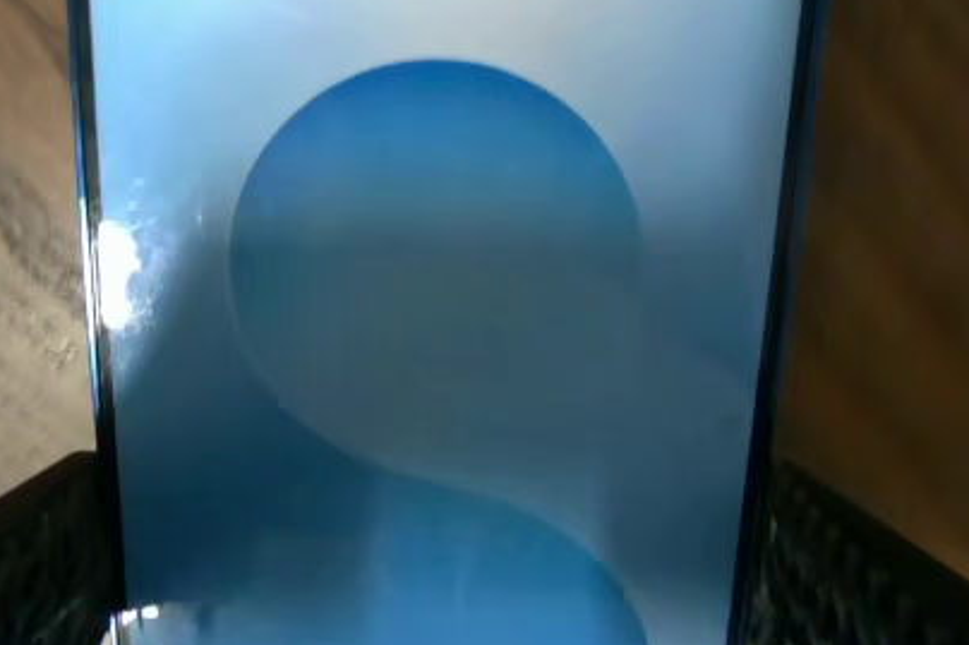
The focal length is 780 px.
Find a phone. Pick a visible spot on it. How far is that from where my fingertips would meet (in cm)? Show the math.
Where the fingertips would meet: pixel (430, 502), depth ≈ 9.5 cm
Phone: pixel (444, 8), depth ≈ 7.4 cm
Forward = object depth - fingertip depth = 7.4 - 9.5 = -2.1 cm
Right of the fingertips ≈ 0.2 cm
Down from the fingertips ≈ -5.5 cm
Distance = √(forward² + right² + down²) = √((-2.1)² + 0.2² + (-5.5)²) = 5.9 cm
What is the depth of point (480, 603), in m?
0.09
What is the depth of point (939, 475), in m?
0.10
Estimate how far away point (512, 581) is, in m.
0.08
